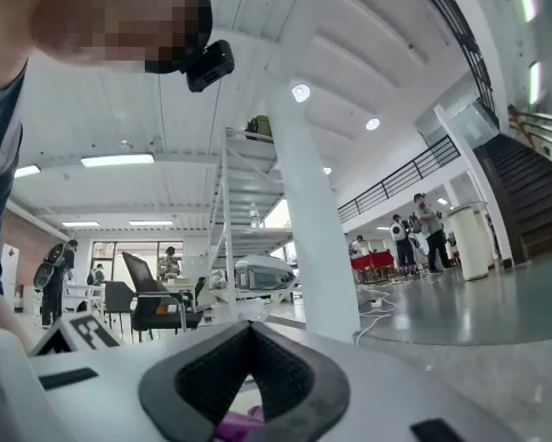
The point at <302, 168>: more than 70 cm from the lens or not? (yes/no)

yes

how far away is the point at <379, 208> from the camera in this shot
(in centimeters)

I'd say 629.5 cm.

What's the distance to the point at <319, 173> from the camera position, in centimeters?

Approximately 119.3 cm.

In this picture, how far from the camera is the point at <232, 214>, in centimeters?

The point at <232, 214> sits about 185.4 cm away.

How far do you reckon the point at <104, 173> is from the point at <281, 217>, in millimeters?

Estimated: 4902 mm.

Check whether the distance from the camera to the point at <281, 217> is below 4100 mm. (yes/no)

no

